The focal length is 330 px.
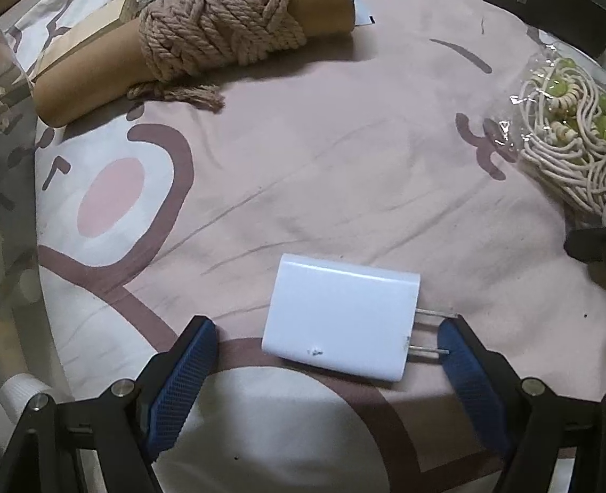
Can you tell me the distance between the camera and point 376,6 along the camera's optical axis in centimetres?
16.5

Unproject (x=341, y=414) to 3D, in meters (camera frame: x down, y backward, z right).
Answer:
(0.065, -0.114, 0.014)

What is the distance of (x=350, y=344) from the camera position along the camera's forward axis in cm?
10.4

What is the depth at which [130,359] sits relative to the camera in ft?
0.423

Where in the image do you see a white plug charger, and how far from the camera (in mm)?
(341,323), 107 mm

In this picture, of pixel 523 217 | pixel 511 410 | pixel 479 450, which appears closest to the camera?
pixel 511 410

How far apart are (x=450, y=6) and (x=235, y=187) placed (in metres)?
0.188

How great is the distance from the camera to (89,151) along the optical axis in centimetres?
16.3

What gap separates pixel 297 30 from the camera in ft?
0.427

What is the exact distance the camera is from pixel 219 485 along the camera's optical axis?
11.0 cm

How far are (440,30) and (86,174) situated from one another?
23.0 centimetres

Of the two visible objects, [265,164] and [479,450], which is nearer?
[479,450]

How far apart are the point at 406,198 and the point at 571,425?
0.348 ft

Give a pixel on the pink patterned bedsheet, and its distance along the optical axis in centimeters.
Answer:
(328, 144), 14.2 centimeters

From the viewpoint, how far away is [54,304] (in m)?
0.140

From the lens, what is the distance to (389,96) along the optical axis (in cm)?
14.5

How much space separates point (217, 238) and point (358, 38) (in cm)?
13.5

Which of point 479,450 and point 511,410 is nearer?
point 511,410

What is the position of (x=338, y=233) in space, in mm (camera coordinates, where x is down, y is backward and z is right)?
(-5, -131, 14)
